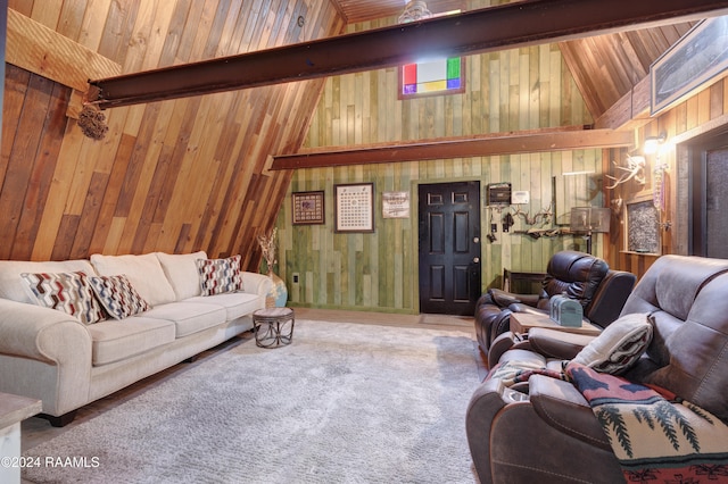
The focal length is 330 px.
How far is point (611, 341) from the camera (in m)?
1.45
